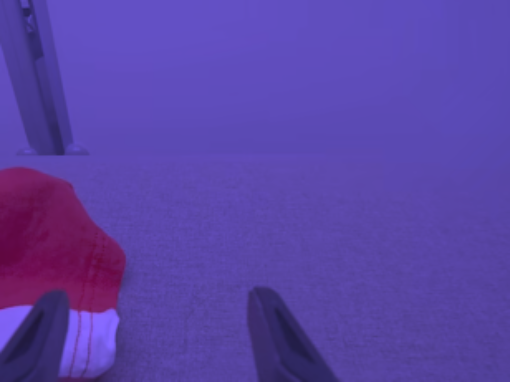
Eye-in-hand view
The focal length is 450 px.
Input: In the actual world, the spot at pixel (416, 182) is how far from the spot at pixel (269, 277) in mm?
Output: 164
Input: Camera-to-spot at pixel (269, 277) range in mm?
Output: 244
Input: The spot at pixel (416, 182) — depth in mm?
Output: 359
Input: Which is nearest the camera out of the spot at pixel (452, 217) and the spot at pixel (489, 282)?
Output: spot at pixel (489, 282)
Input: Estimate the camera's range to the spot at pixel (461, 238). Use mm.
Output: 296
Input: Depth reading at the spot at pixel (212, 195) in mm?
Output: 321
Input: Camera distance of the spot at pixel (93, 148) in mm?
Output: 673
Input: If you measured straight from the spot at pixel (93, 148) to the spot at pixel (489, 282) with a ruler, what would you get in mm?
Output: 565
